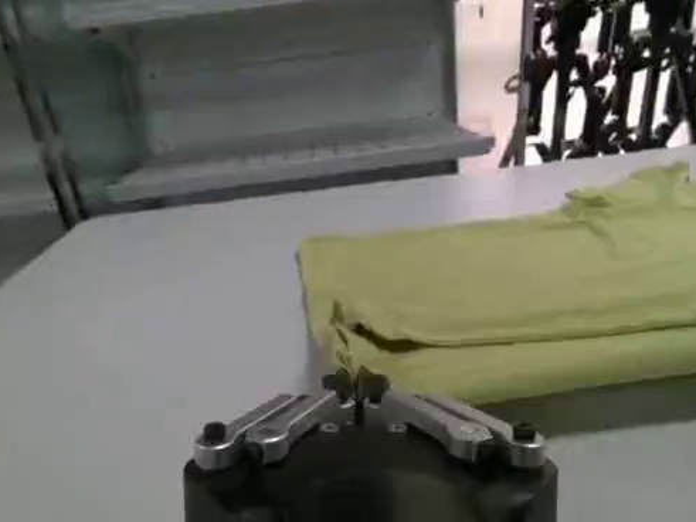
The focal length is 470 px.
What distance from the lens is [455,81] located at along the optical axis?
139.6 centimetres

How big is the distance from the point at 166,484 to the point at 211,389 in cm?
6.6

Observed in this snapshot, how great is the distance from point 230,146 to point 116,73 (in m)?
0.35

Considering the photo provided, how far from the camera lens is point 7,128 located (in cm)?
131.3

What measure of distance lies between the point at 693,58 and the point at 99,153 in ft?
5.34

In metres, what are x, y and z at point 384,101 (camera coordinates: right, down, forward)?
(0.107, -0.473, 1.403)

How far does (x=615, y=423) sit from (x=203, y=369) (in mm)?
225

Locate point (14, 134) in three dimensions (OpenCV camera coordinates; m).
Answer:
(-0.978, -0.372, 1.320)

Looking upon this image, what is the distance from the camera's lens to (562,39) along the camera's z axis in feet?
3.92

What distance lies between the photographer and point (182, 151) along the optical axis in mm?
1346

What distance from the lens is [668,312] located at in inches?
11.65

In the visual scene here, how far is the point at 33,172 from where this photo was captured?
1.27 meters

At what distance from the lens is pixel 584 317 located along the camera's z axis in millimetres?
300

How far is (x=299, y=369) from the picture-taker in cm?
27.9

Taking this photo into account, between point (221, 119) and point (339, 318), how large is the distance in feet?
3.96

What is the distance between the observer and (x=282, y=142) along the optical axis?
51.16 inches

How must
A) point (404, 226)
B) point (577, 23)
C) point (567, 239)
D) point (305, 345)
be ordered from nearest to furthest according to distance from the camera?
1. point (305, 345)
2. point (567, 239)
3. point (404, 226)
4. point (577, 23)

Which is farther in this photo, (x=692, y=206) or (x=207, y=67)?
(x=207, y=67)

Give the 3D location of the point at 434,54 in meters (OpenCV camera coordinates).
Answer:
(0.248, -0.596, 1.370)

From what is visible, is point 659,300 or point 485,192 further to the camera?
point 485,192

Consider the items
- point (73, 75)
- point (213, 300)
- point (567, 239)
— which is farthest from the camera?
point (73, 75)

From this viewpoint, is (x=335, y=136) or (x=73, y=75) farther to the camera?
(x=335, y=136)

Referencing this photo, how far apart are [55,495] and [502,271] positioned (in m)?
0.31
